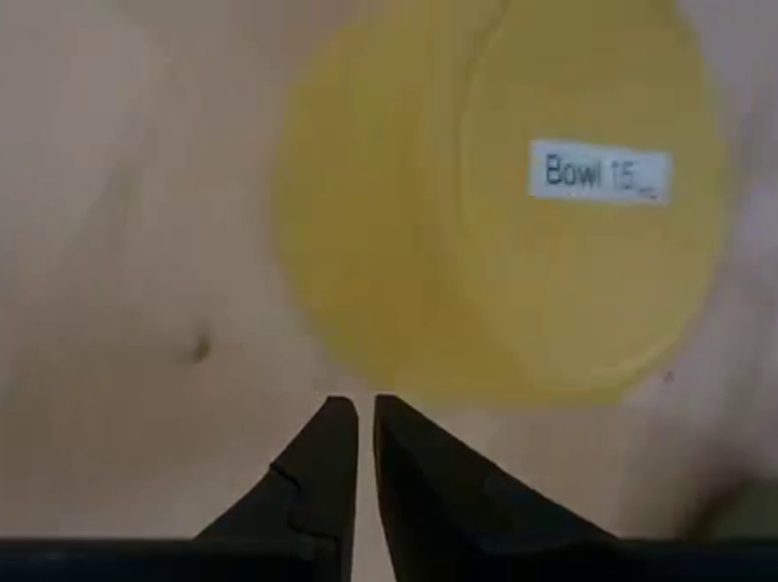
### I need the approach-axis distance from the fingertips to the white label. Give it in mm.
about 17 mm

### What's the left-right and up-down distance between where the gripper is pointing and the white label, in mm?
right by 41 mm and up by 45 mm

